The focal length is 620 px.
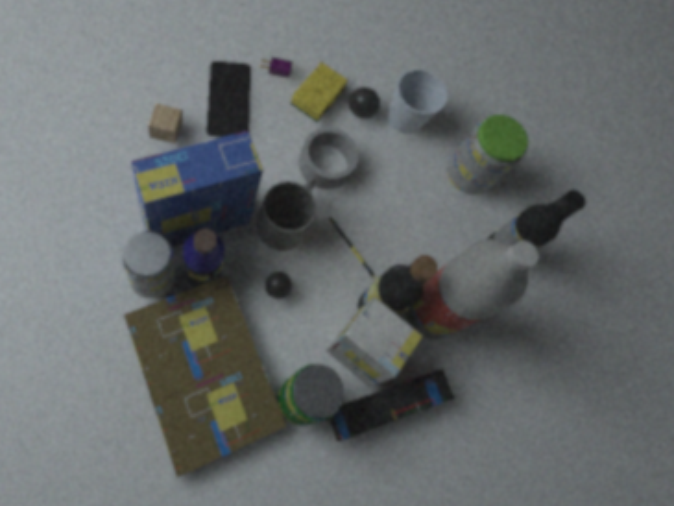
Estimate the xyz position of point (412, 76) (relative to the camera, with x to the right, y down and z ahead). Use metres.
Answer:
(0.131, -0.304, 1.051)

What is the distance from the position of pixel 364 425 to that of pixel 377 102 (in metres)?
0.522

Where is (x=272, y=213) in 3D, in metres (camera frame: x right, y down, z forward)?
(-0.105, -0.065, 1.002)

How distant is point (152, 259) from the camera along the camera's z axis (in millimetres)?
820

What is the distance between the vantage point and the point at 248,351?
2.963ft

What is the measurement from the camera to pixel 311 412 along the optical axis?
31.51 inches

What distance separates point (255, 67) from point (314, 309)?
44.6 centimetres

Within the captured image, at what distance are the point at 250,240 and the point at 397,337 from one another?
0.287m

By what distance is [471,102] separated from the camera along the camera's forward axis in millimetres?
1159

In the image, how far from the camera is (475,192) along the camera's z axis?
42.61 inches

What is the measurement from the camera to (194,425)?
860 millimetres

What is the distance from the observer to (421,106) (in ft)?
3.624

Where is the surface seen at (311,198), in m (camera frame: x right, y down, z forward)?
(-0.039, -0.083, 0.934)

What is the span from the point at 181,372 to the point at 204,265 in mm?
154

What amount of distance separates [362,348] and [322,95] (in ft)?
1.505

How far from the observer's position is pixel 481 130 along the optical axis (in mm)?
971

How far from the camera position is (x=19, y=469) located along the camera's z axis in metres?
0.827
